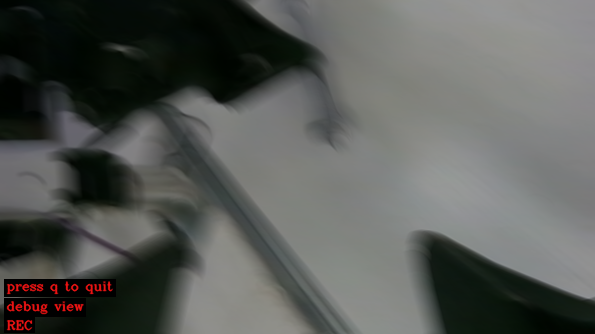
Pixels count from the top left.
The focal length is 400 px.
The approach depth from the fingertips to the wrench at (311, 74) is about 26.4 cm.
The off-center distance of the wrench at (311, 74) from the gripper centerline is 1.0 cm right.
